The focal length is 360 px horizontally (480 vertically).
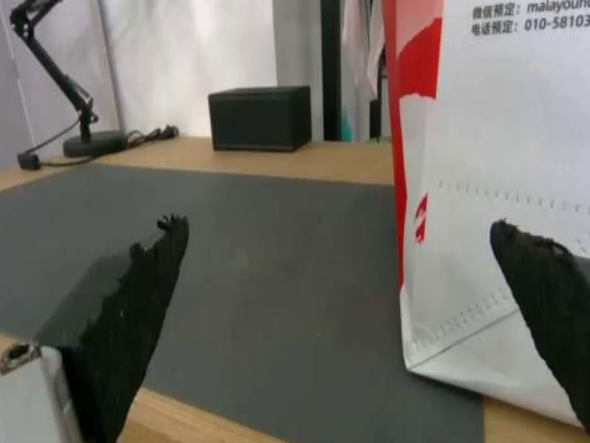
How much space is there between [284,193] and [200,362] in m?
0.310

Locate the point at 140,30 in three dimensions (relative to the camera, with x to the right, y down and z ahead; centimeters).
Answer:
(-42.7, -39.6, 101.3)

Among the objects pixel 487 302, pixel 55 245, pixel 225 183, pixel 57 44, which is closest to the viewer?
pixel 487 302

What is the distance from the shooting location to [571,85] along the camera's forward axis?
162 millimetres

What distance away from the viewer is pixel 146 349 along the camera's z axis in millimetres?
98

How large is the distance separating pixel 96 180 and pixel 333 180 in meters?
0.453

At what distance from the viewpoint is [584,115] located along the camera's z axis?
0.530 feet

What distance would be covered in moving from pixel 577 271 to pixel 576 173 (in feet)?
0.357

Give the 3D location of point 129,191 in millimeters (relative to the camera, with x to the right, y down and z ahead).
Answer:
(-283, -39, 629)

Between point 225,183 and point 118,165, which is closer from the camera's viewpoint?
point 225,183

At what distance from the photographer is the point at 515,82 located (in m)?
0.177

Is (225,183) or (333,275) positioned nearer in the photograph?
(333,275)

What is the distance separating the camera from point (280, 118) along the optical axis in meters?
0.760

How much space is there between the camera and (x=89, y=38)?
3.421 feet

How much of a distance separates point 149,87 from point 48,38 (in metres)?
0.344

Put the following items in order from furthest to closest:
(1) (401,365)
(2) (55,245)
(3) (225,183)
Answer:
(3) (225,183), (2) (55,245), (1) (401,365)

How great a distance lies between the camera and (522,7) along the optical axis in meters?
0.169

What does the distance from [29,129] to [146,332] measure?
4.783 feet

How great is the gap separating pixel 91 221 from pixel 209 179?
7.56 inches

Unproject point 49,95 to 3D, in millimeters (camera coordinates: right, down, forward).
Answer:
(-789, -305, 1184)

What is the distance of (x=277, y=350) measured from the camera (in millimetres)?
274

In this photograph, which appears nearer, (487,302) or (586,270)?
(586,270)

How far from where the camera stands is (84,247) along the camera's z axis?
45.1cm
